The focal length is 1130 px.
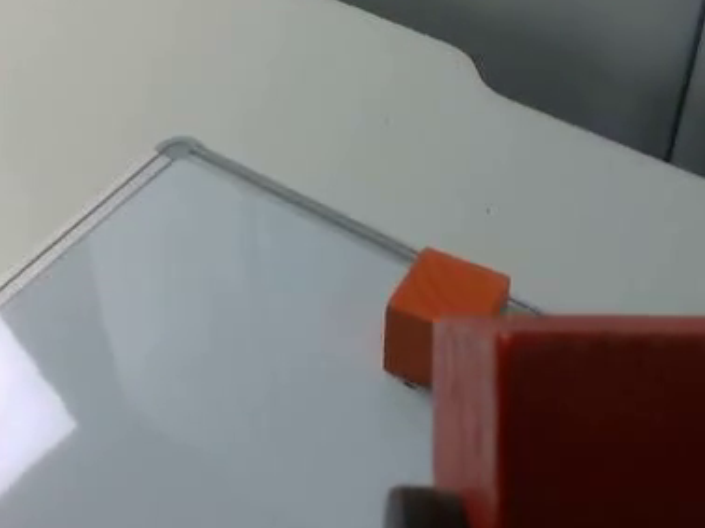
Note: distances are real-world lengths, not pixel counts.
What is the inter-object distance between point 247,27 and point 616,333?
78.4 centimetres

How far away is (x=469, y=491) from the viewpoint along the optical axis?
0.368 ft

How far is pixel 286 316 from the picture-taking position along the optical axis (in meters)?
0.645

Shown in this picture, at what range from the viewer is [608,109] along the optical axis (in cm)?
83.2

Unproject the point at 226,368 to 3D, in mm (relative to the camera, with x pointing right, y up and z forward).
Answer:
(-69, -58, 620)

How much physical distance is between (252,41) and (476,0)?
0.548 ft

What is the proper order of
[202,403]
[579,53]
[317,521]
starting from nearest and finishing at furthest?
[317,521], [202,403], [579,53]

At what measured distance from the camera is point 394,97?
2.603ft

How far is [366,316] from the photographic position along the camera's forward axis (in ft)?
2.120

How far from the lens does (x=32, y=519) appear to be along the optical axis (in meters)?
0.554

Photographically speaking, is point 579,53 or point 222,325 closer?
point 222,325

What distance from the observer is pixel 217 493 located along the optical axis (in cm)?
56.4

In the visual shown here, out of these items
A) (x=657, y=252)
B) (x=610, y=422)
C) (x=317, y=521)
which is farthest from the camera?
(x=657, y=252)

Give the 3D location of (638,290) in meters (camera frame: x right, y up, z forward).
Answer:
(0.163, -0.015, 0.669)

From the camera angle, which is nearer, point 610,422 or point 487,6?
point 610,422

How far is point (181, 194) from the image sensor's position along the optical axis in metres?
0.716

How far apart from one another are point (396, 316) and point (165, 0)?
0.411m

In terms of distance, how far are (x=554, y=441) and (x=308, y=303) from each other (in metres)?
0.558

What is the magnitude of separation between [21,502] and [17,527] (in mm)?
14

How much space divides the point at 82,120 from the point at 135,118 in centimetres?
3.6

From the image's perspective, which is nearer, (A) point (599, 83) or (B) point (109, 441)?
(B) point (109, 441)

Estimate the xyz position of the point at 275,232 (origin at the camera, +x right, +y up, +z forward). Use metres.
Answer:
(-0.047, 0.019, 0.692)

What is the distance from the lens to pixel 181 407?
0.601m
